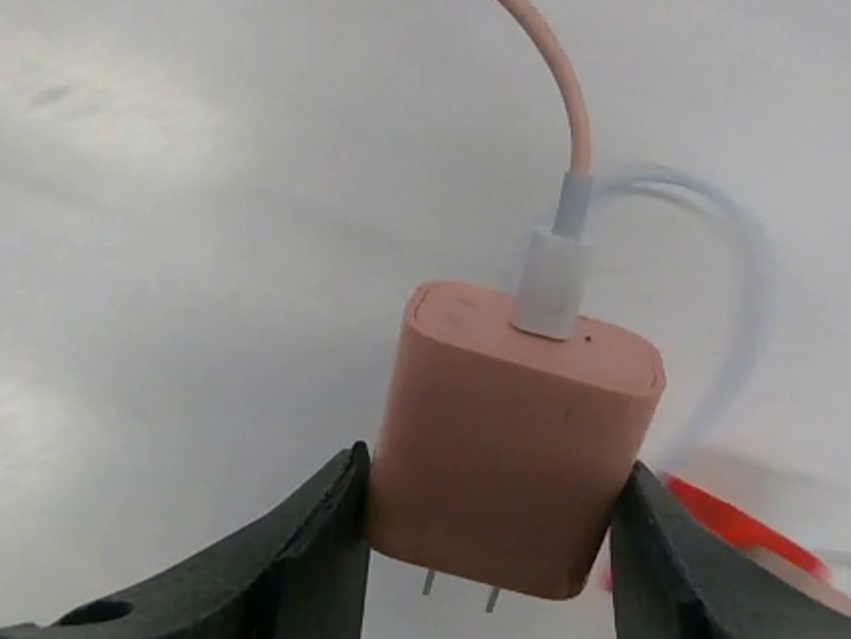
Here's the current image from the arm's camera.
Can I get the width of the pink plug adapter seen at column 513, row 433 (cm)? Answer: About 4.0 centimetres across.
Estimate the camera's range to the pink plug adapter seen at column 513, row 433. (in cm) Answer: About 12.1 centimetres.
